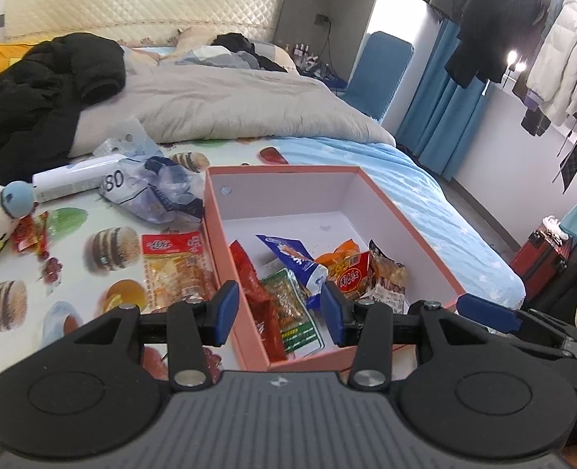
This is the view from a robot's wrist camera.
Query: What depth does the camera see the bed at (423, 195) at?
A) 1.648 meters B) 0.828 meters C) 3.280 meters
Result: B
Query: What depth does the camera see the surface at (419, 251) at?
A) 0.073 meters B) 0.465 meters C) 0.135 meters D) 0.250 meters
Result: B
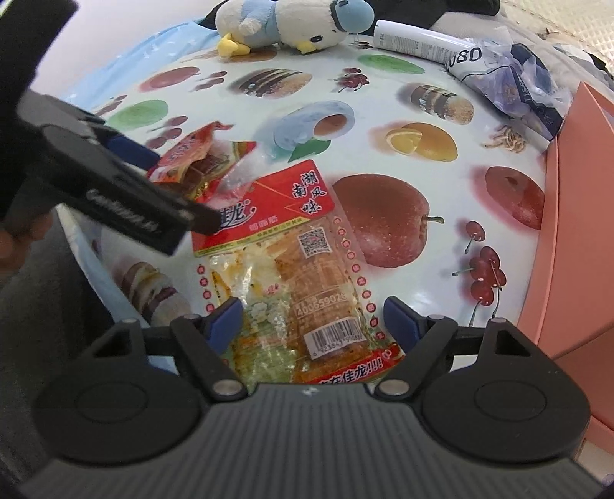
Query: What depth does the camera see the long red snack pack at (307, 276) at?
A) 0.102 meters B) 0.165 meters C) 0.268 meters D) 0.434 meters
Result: B
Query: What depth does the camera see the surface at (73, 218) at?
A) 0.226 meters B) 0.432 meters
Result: A
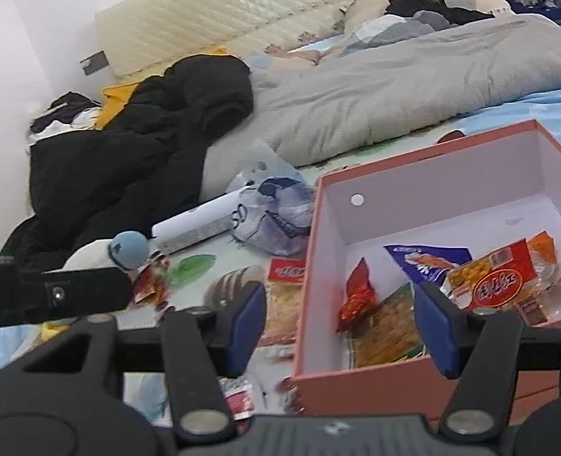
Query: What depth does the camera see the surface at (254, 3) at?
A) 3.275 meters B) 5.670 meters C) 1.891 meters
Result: C
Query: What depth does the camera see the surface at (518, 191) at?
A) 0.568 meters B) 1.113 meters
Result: A
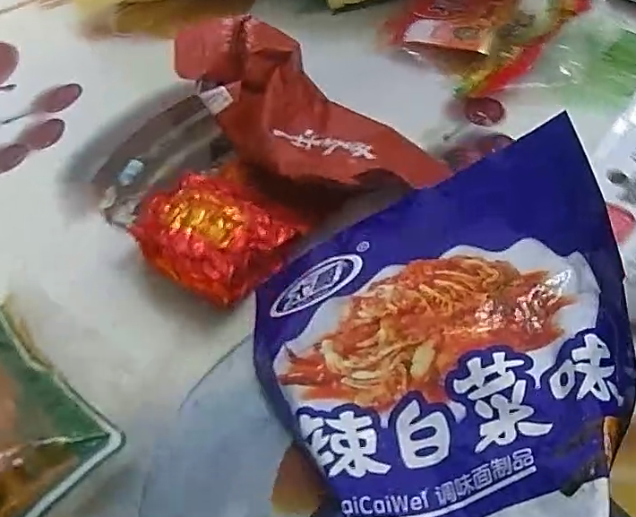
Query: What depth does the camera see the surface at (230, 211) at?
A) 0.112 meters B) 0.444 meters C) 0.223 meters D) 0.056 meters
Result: C
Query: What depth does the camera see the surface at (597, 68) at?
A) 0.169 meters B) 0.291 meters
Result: B
